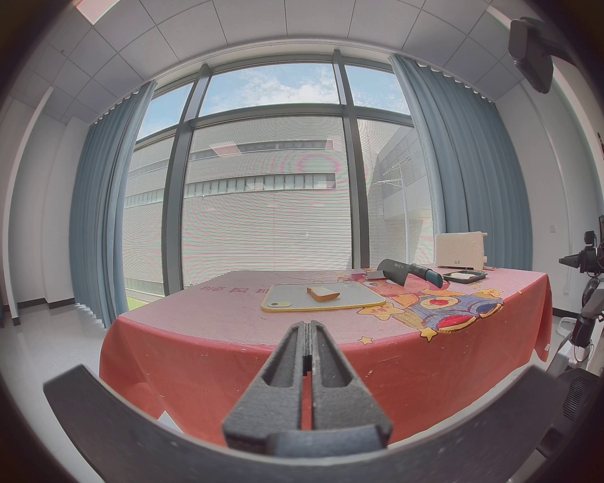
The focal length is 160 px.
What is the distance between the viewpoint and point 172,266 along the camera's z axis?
1.092 m

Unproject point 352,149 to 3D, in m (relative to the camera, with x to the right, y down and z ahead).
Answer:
(0.363, -0.658, 1.064)

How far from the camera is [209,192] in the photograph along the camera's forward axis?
3.903ft

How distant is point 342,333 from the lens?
209 millimetres

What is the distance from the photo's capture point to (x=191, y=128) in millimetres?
1182

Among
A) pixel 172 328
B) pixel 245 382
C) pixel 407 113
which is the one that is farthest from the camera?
pixel 407 113

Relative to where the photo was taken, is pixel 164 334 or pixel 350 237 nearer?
pixel 164 334

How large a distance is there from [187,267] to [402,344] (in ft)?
4.869

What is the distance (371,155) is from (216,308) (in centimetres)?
135.3

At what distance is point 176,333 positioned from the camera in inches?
7.14

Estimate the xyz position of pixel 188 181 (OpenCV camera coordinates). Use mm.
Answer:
(-967, -512, 1200)

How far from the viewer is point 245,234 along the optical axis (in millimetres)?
1176

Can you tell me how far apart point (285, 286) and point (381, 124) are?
1490 mm

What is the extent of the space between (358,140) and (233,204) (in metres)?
1.043

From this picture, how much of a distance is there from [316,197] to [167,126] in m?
1.673

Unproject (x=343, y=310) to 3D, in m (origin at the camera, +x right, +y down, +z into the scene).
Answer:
(0.078, 0.129, 0.291)

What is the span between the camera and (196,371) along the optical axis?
16.3 centimetres

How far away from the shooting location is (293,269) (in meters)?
1.165

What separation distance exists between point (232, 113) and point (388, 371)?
1.724m

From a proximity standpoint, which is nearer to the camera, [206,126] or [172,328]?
[172,328]

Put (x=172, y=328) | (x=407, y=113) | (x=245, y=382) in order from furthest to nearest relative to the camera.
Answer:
(x=407, y=113)
(x=172, y=328)
(x=245, y=382)

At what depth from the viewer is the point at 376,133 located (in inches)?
44.45

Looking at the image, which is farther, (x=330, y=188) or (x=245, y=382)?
(x=330, y=188)
